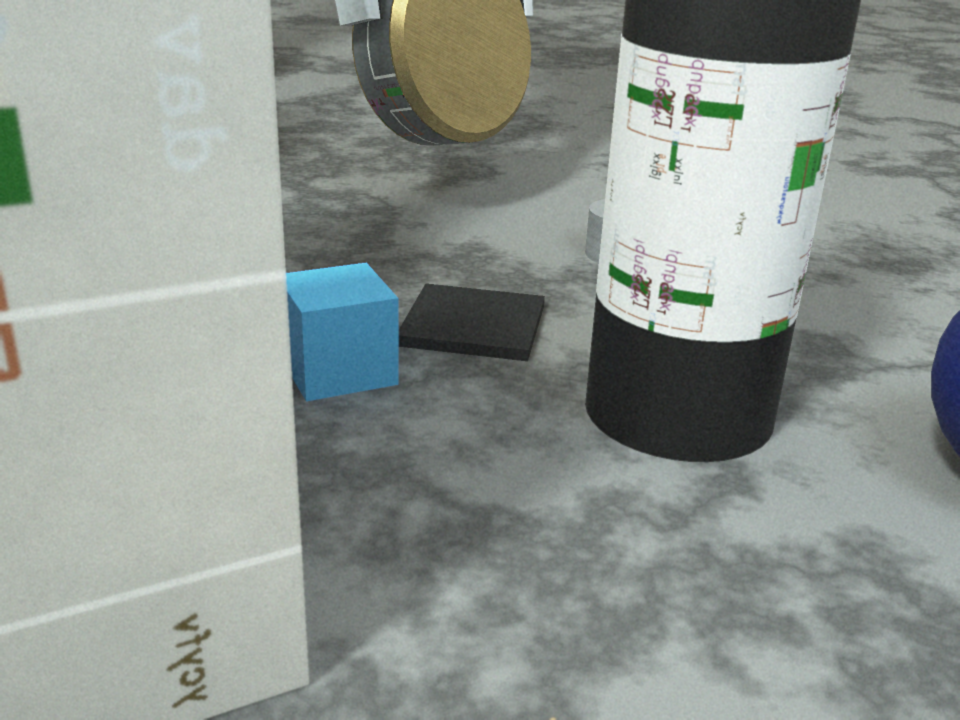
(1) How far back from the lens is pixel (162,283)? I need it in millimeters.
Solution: 159
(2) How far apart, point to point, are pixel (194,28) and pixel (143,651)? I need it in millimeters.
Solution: 114
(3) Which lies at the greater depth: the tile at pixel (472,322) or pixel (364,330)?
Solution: tile at pixel (472,322)
